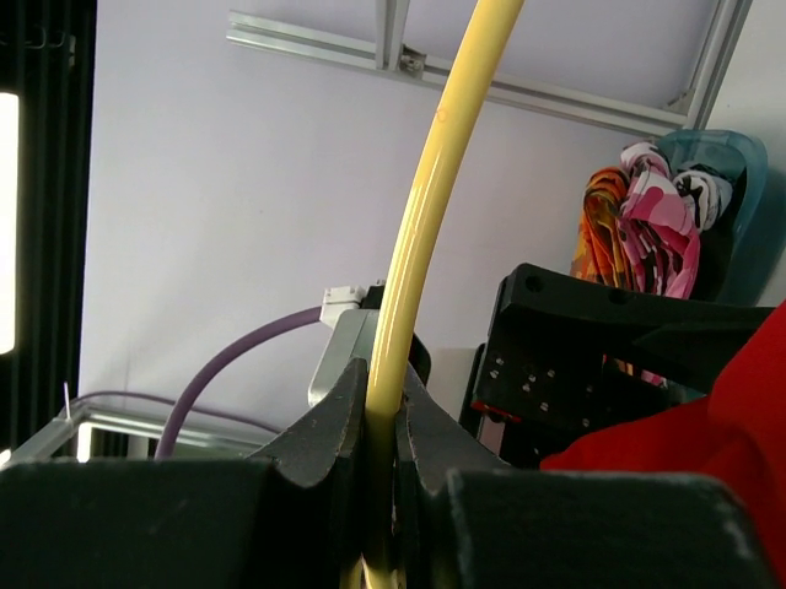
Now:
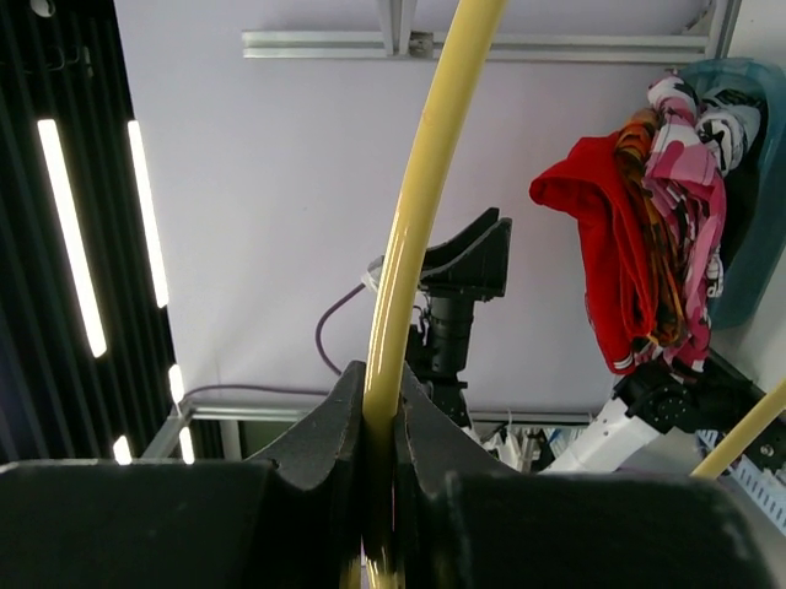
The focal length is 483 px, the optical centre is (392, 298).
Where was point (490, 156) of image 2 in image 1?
[463, 193]
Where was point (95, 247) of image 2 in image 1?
[30, 235]
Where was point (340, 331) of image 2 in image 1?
[278, 354]
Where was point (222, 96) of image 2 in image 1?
[196, 75]
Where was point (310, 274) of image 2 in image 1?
[252, 283]
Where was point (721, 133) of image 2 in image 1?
[699, 188]
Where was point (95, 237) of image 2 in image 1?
[33, 225]
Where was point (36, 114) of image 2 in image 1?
[1, 86]
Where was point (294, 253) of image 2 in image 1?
[239, 257]
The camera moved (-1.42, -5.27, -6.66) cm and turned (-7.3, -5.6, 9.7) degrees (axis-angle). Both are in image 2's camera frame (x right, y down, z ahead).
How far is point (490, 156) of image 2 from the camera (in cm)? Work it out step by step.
Match in image 1: (463, 193)
Lens distortion: small
Corrected for the turn = (463, 193) rotated by (7.3, 5.6, -9.7) degrees = (490, 109)
Shift in y = 109 − 156 = -47 px
Pixels from centre = 109 − 298 = -189 px
Depth = (focal length × move down − pixels from centre × move ahead) ÷ shift = (483 × (-5.27) − (-189) × (-6.66)) ÷ (-47) = (-2545.41 − 1258.74) ÷ (-47) = -3804.15 ÷ (-47) = 80.9 cm
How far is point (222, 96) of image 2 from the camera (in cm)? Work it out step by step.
Match in image 1: (196, 75)
Lens distortion: small
Corrected for the turn = (196, 75) rotated by (7.3, 5.6, -9.7) degrees = (198, 41)
Shift in y = 41 − 96 = -55 px
Pixels from centre = 41 − 298 = -257 px
Depth = (focal length × move down − pixels from centre × move ahead) ÷ shift = (483 × (-5.27) − (-257) × (-6.66)) ÷ (-55) = (-2545.41 − 1711.62) ÷ (-55) = -4257.03 ÷ (-55) = 77.4 cm
